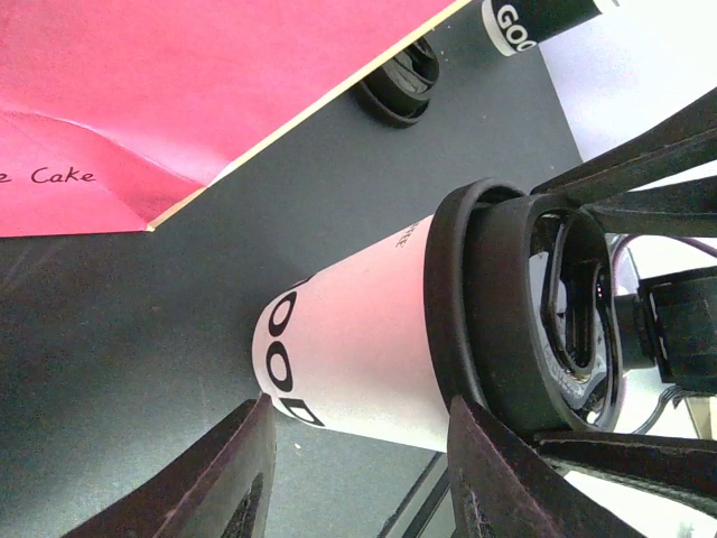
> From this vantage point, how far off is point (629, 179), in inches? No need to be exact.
5
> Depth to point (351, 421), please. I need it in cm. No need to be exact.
14
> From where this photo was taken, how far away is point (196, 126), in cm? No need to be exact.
11
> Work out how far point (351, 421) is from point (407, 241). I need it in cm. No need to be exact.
6
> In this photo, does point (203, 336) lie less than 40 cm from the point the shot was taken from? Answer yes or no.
yes
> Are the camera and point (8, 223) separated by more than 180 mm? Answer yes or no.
no
